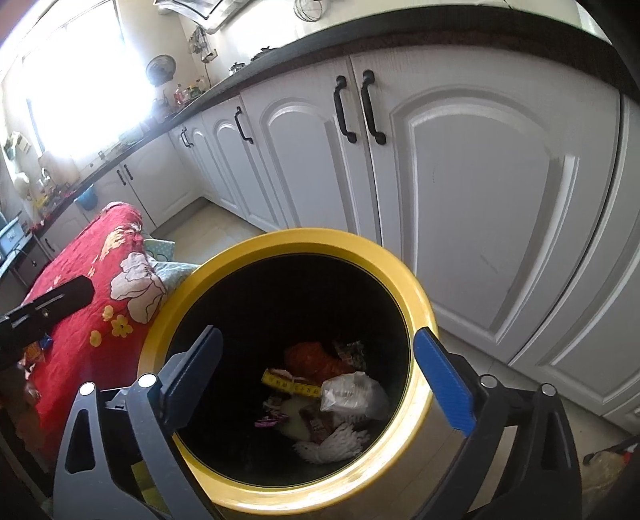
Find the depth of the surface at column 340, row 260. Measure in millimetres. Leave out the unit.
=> 252
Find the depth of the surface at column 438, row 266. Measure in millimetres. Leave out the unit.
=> 447
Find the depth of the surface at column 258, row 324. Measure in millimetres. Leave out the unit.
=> 331
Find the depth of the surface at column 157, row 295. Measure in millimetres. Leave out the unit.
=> 216
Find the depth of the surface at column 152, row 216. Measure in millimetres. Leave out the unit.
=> 1482
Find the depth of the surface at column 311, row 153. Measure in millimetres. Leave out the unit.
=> 512
